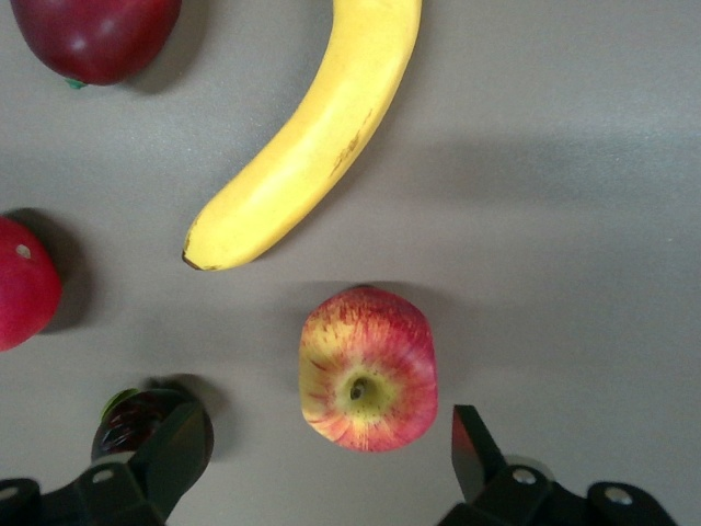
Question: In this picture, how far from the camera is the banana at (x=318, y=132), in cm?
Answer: 18.0

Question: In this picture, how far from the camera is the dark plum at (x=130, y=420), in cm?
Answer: 21.8

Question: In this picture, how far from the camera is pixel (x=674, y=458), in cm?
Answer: 24.4

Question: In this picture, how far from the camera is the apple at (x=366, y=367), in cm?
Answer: 17.9

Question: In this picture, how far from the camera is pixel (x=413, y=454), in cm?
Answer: 25.8

